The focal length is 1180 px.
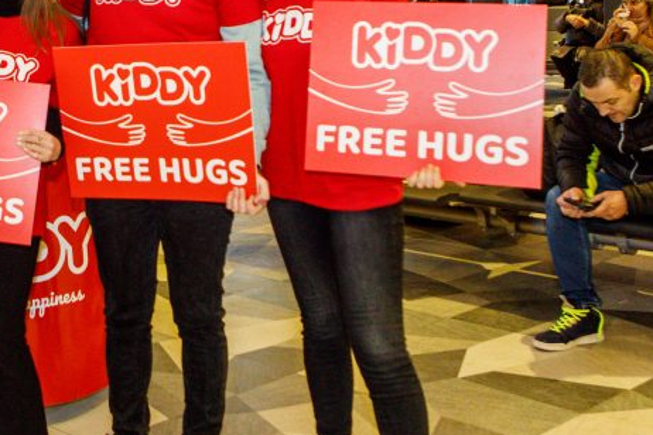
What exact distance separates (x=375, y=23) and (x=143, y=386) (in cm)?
116

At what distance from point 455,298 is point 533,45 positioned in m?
2.76

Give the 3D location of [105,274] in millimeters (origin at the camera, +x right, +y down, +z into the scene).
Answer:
(-550, 142, 2932)

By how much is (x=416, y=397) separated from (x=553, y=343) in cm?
186

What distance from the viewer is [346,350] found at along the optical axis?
2.85 metres

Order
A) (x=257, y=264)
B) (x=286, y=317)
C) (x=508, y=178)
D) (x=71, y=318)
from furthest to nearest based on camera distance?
(x=257, y=264), (x=286, y=317), (x=71, y=318), (x=508, y=178)

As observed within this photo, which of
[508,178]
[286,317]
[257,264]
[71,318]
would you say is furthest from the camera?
[257,264]

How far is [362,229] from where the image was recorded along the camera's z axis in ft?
8.56

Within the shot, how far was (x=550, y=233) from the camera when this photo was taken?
4.59 metres

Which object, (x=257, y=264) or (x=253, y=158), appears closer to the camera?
(x=253, y=158)

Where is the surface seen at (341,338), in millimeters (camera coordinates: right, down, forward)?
(34, 284, 2810)

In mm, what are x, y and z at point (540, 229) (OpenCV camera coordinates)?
(1003, 53, 5574)

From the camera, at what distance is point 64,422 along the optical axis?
3.83 metres

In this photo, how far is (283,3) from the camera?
2.72 m

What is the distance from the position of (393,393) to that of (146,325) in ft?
2.33

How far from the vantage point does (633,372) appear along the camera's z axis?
4161 millimetres

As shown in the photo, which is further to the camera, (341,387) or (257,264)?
(257,264)

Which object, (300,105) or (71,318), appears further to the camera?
(71,318)

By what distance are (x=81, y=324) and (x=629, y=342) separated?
204cm

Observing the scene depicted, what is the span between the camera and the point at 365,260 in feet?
8.59

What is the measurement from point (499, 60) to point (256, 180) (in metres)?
0.61

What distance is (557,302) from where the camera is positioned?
507 cm

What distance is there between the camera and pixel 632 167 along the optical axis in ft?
14.8
